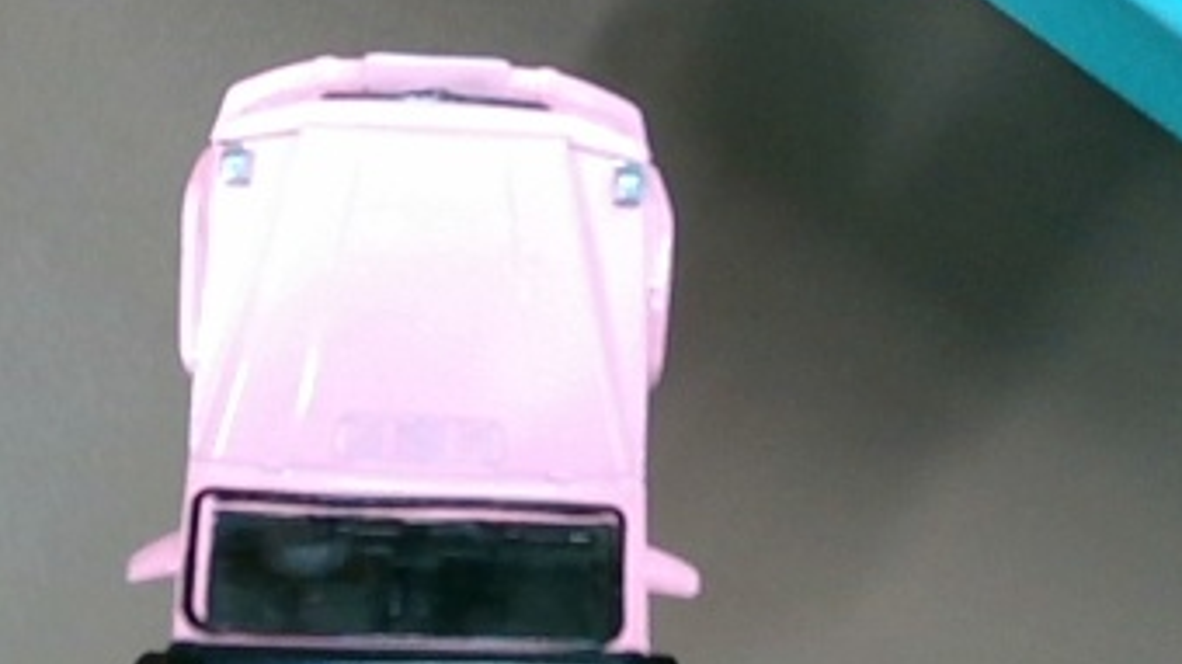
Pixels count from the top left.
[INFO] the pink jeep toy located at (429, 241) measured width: 4.7 centimeters
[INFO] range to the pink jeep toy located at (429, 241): 13.1 centimeters
